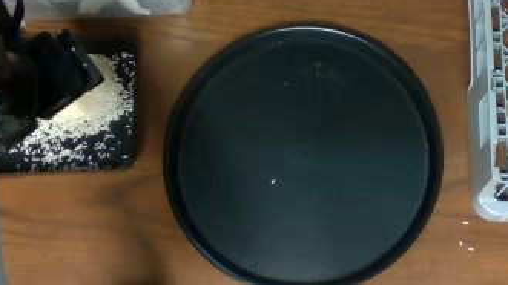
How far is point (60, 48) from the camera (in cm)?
67.3
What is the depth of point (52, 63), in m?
0.672
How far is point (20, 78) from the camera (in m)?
0.607
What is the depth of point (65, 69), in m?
0.670
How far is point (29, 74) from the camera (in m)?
0.625
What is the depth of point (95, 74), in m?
0.688
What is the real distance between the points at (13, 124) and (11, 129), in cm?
0.5
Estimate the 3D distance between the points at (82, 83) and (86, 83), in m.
0.011
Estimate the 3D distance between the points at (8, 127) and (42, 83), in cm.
6.2
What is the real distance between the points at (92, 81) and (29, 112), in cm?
6.5
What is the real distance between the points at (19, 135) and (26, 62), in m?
0.107
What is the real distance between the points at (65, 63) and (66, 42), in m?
0.039
